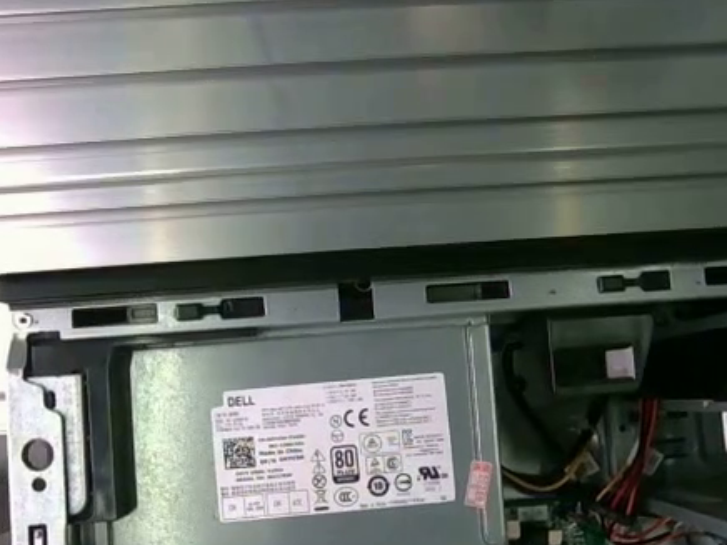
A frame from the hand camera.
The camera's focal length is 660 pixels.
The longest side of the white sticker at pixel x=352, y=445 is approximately 3 inches.
